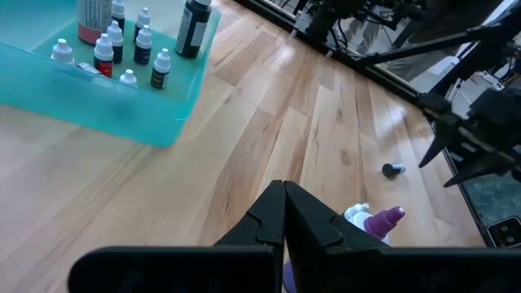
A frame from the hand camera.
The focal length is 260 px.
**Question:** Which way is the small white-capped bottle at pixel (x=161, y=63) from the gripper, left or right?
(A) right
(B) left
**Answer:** B

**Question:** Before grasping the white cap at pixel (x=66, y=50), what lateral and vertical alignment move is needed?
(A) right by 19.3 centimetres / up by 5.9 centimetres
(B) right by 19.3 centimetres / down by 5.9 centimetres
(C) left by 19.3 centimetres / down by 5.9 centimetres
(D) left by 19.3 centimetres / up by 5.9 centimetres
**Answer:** D

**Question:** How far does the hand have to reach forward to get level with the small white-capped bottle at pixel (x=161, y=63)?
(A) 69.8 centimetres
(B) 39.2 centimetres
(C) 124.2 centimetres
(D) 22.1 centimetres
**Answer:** D

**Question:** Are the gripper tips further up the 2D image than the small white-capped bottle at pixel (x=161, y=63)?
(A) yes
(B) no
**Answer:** B

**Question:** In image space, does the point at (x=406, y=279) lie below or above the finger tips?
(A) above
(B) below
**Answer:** B

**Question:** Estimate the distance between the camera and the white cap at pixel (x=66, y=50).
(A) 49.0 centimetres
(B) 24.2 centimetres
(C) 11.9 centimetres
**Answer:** B

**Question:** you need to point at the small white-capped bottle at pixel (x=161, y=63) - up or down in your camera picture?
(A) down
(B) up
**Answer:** B

